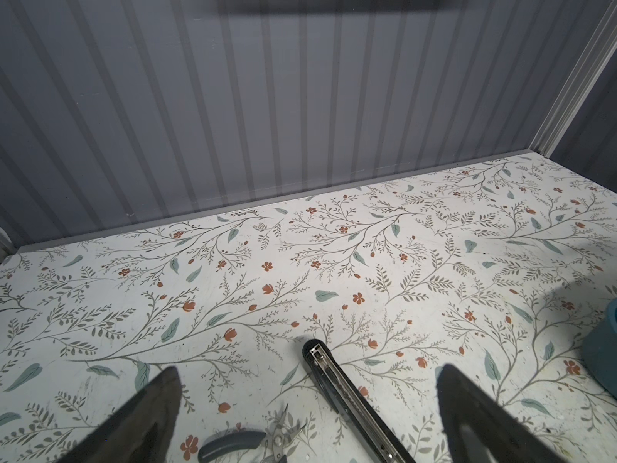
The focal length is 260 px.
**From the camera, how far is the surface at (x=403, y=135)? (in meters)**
0.563 meters

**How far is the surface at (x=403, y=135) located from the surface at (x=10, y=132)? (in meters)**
0.658 meters

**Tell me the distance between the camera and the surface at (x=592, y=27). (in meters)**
0.532 meters

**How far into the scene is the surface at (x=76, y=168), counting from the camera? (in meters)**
0.415 meters

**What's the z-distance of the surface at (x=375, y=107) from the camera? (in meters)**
0.503 meters

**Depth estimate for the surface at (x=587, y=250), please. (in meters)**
0.416 meters

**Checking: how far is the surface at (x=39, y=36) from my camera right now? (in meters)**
0.316 meters

